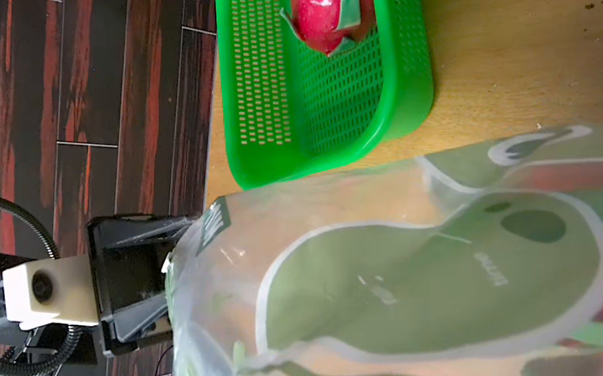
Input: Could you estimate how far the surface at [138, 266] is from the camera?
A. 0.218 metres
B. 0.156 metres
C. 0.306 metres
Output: C. 0.306 metres
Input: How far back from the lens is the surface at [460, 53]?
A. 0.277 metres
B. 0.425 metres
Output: B. 0.425 metres
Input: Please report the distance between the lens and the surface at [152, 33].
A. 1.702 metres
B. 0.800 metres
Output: B. 0.800 metres
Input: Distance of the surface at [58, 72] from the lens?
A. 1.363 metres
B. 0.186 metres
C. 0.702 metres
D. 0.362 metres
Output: C. 0.702 metres
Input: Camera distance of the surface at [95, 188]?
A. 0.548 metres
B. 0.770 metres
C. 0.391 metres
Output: B. 0.770 metres
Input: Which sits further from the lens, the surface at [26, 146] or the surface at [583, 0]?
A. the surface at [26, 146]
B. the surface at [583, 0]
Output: A. the surface at [26, 146]
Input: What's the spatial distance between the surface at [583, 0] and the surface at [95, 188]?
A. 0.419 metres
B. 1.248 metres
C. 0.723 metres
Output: C. 0.723 metres
